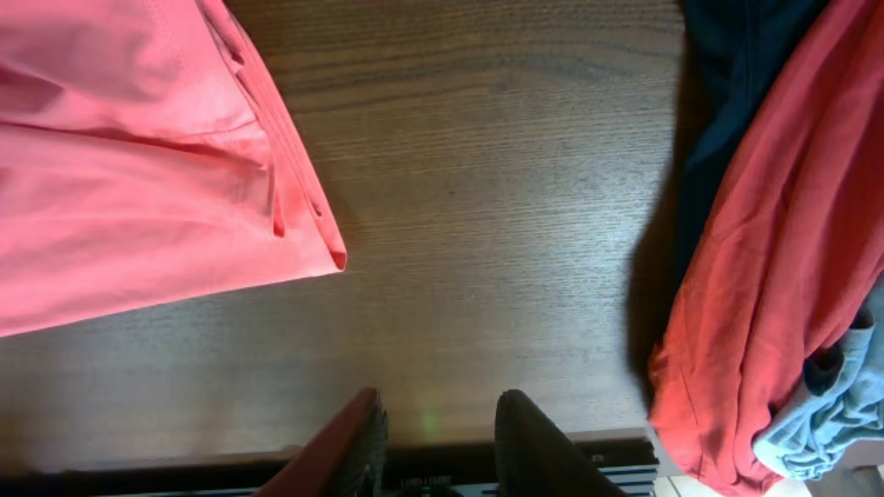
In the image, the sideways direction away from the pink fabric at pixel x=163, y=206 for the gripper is right.
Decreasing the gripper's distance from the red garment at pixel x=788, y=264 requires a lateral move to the right.
